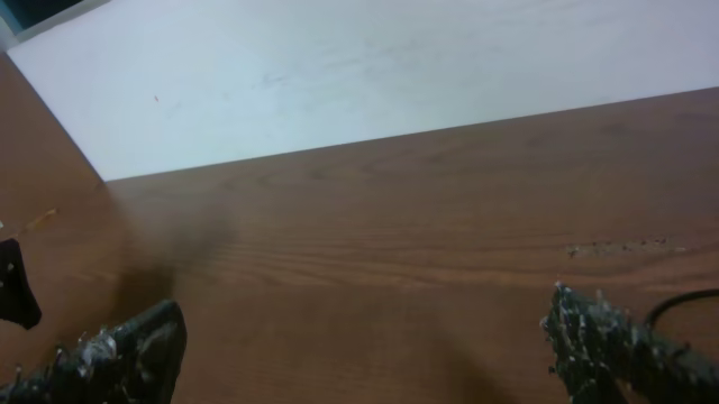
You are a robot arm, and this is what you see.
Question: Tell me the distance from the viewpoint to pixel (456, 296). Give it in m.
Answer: 0.309

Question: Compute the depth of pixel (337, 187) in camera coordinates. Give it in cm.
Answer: 53.7

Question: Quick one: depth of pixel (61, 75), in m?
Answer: 0.803

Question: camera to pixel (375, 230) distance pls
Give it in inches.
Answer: 16.6

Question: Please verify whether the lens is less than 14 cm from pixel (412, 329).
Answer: no

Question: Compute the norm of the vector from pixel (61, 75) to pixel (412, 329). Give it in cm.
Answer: 94.8

